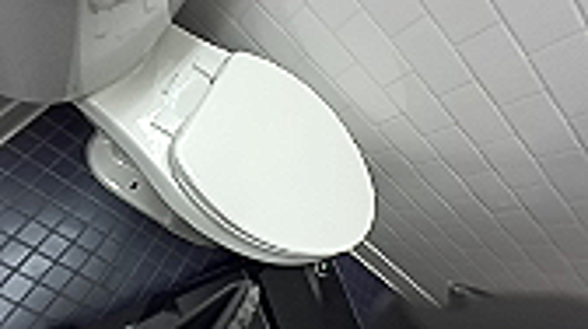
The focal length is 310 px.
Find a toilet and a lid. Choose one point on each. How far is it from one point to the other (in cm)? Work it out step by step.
Toilet: pixel (222, 148), depth ≈ 52.8 cm
Lid: pixel (267, 159), depth ≈ 57.7 cm
Difference in the image plane ≈ 7.5 cm
Depth difference = 57.7 - 52.8 = 4.9 cm
Distance = √(difference in the image plane² + depth difference²) = √(7.5² + 4.9²) = 9.0 cm
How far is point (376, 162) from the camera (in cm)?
84.6
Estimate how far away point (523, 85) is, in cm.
54.7
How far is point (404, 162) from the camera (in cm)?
80.5
